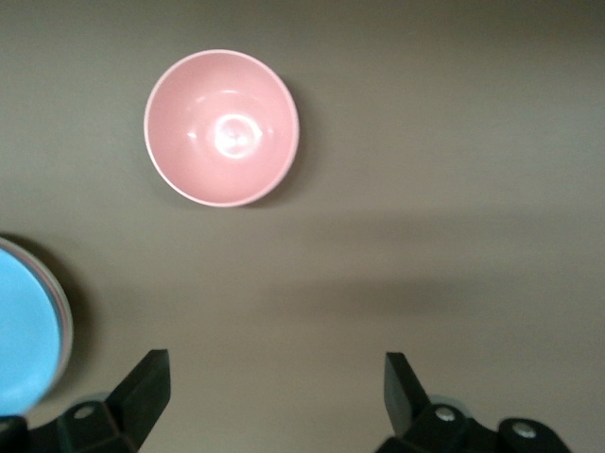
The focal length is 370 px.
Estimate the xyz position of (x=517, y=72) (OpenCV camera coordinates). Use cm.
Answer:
(21.6, -15.8, 36.8)

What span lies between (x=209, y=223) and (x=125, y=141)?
0.399ft

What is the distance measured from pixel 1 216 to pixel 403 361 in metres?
0.45

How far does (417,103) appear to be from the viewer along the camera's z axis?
372 mm

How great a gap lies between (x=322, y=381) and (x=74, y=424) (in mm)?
346

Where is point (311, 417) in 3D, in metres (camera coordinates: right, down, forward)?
(0.008, 0.219, 0.420)

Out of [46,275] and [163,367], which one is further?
[46,275]

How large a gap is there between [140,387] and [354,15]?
1.221 feet

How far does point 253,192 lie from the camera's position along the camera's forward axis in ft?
1.12

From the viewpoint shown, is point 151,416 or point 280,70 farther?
point 280,70

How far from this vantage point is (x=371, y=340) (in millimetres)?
406

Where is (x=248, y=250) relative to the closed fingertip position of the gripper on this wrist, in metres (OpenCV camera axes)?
(-0.050, -0.035, 0.231)

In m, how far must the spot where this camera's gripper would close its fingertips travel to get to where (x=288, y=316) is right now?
0.24

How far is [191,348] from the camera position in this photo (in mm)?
410

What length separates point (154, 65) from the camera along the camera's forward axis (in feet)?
1.21

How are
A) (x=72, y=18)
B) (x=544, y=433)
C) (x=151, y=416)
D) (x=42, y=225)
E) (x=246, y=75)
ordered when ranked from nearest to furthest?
1. (x=544, y=433)
2. (x=151, y=416)
3. (x=246, y=75)
4. (x=72, y=18)
5. (x=42, y=225)

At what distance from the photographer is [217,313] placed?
40.4 cm

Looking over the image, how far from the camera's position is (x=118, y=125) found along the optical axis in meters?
0.38

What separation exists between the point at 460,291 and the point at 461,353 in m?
0.07

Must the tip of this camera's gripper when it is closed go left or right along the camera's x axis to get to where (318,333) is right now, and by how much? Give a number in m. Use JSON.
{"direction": "right", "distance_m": 0.025}

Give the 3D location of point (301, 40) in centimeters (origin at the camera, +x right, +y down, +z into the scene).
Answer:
(-0.4, -18.9, 36.5)

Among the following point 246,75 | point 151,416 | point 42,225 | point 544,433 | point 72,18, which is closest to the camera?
point 544,433

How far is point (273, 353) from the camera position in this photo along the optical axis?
0.41 meters

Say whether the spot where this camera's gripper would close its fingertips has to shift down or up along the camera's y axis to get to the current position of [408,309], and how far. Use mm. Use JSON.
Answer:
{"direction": "down", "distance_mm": 29}

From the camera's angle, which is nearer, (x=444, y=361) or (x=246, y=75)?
(x=246, y=75)

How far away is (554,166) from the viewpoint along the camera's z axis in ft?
1.25

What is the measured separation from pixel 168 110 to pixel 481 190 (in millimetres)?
325
